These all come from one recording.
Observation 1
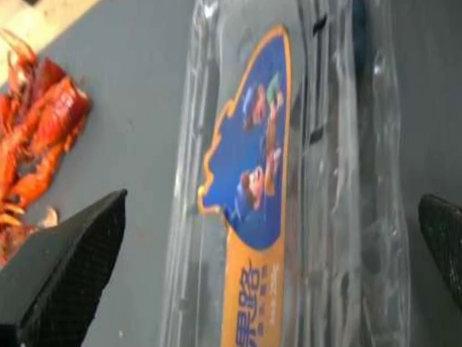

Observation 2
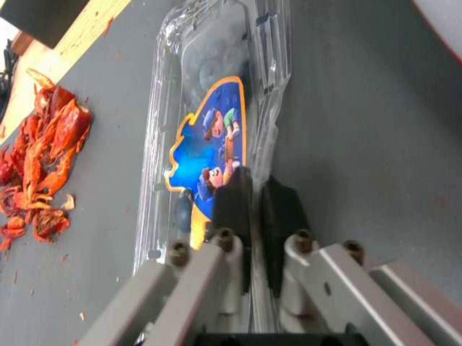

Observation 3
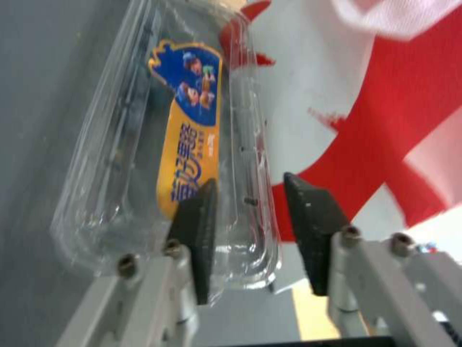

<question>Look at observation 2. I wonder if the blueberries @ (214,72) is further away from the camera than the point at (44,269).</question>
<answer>No.</answer>
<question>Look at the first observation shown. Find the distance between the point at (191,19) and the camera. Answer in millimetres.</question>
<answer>278</answer>
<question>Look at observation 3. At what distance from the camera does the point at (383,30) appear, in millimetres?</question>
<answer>173</answer>
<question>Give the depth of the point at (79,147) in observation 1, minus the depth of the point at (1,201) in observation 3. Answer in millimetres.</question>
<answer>212</answer>
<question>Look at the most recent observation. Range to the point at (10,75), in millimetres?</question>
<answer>116</answer>
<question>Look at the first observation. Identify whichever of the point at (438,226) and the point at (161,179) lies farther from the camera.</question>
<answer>point at (161,179)</answer>
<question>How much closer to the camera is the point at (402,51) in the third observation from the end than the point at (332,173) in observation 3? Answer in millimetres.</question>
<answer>34</answer>
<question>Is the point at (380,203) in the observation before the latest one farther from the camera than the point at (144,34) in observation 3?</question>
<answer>No.</answer>
